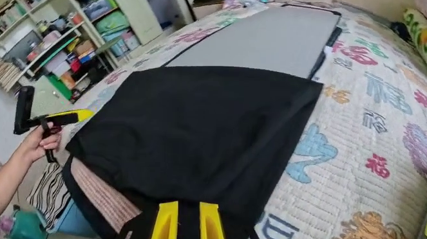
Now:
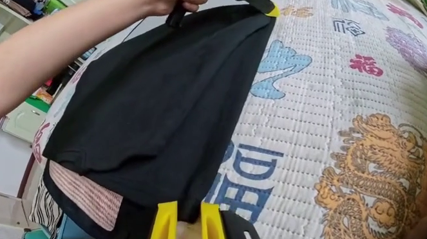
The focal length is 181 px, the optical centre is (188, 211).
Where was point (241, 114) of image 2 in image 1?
[275, 187]
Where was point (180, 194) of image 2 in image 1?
out of view
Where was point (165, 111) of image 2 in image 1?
[216, 166]
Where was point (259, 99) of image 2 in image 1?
[291, 180]
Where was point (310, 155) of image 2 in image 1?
[317, 235]
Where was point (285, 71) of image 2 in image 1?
[315, 159]
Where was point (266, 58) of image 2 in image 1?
[303, 141]
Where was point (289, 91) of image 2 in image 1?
[314, 178]
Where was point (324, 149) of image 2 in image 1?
[328, 233]
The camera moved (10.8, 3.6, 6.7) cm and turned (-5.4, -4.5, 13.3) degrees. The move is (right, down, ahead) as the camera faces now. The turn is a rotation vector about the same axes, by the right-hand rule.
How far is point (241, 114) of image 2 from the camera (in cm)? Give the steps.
In image 1: (275, 187)
Lens distortion: too large to triangulate
Estimated depth: about 27.7 cm
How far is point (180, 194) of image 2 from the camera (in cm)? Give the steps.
In image 1: out of view, so can't triangulate
Estimated depth: about 29.5 cm
